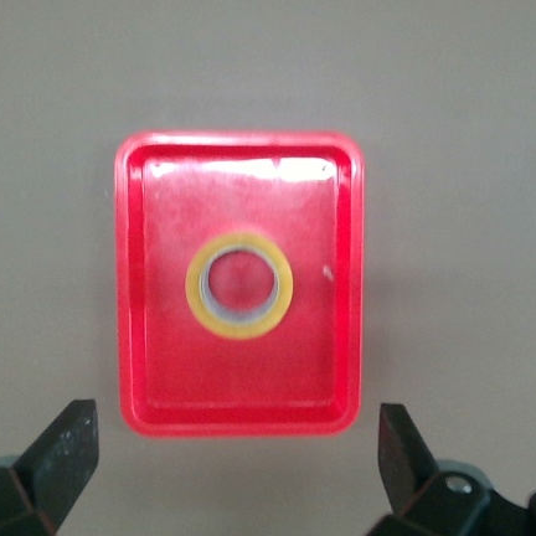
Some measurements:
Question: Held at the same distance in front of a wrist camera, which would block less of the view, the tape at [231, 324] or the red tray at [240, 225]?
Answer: the tape

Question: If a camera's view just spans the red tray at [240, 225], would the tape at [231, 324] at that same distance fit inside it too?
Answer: yes

